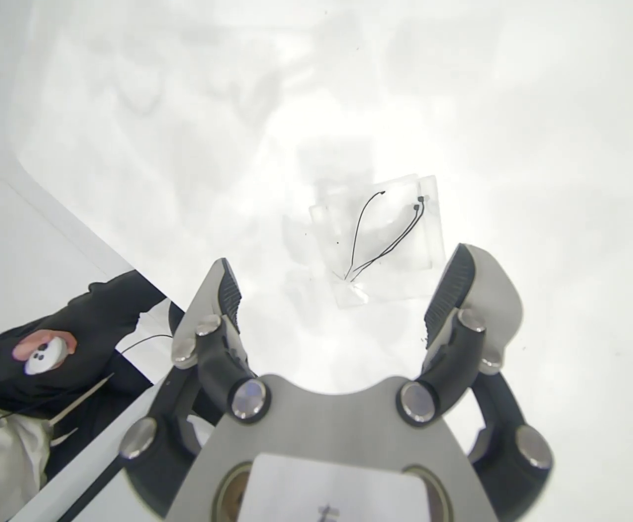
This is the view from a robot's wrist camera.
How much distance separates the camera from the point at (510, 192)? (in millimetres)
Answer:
179 mm
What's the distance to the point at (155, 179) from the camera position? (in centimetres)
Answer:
22.6 cm
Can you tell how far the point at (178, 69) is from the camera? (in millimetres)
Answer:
192 mm
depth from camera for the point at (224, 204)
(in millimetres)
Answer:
223 mm
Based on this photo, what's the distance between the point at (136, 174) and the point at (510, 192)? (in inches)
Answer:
13.8 in
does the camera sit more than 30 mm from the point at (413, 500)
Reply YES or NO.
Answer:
YES
